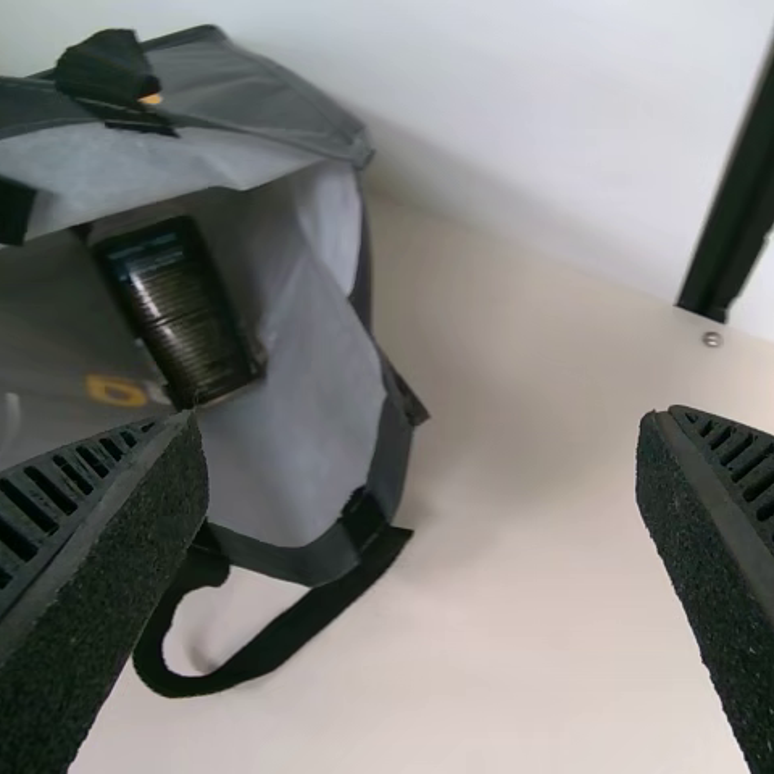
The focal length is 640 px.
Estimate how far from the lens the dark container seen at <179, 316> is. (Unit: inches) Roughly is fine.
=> 16 inches or so.
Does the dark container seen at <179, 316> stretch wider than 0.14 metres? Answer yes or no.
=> No
